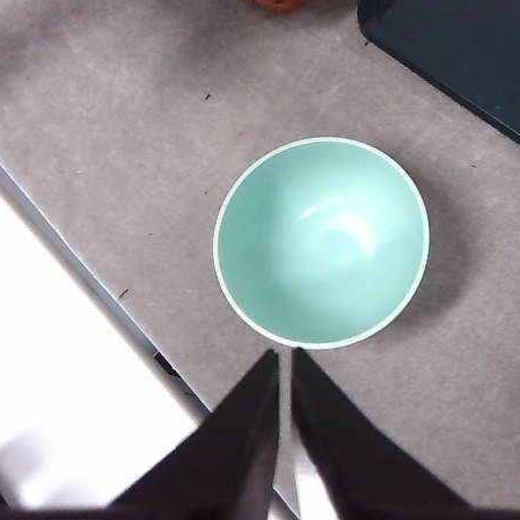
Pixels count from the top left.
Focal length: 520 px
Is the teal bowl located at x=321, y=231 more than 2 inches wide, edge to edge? yes
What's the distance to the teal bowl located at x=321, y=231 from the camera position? 333 millimetres
